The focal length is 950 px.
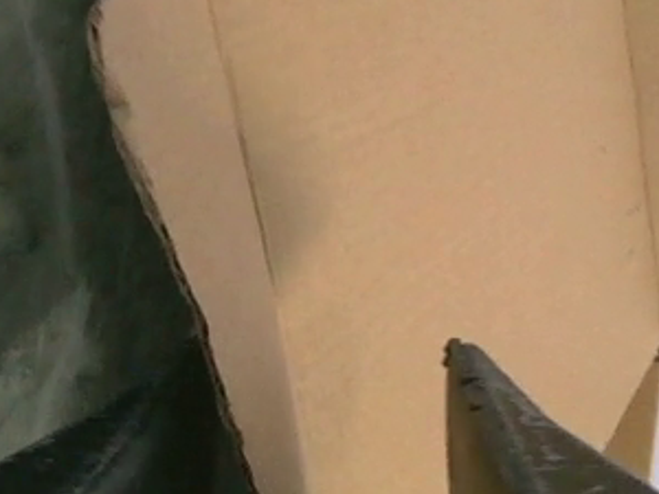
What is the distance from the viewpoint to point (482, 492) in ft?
0.290

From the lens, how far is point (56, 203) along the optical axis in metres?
0.161

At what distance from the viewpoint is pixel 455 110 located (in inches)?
9.01

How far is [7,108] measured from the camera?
0.149 metres

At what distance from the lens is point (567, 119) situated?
0.297 meters

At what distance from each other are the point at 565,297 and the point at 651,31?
12.8 cm

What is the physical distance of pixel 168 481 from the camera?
0.338ft

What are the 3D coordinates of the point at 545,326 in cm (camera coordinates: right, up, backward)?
(6.3, -2.3, -27.3)

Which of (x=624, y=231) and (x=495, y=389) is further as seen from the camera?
(x=624, y=231)

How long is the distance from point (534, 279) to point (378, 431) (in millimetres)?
93

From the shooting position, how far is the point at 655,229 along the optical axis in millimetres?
376

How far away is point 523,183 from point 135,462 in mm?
190

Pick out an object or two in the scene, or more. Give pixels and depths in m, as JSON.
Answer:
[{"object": "cardboard", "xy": [431, 86], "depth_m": 0.219}]

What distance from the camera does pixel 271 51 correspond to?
0.552 ft

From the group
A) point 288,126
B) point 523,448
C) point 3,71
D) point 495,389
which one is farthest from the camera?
point 288,126

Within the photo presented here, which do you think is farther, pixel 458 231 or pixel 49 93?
pixel 458 231

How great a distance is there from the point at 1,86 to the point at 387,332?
0.090 meters

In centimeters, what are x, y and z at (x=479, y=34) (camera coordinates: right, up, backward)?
(3.9, 5.5, -24.2)
